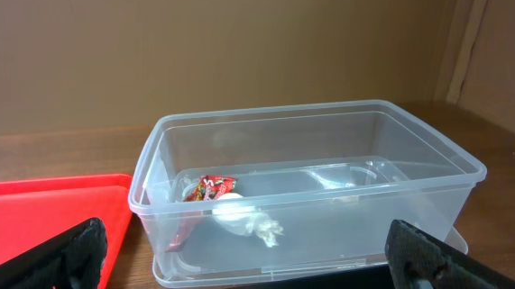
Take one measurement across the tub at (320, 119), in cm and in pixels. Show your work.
Actual span ≈ 29.5 cm
Edges: (129, 205), (484, 178)
Span in pixels = sqrt((484 - 129)^2 + (205 - 178)^2) = 356 px
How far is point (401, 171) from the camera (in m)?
0.377
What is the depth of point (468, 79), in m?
0.626
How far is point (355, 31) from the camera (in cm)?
58.1
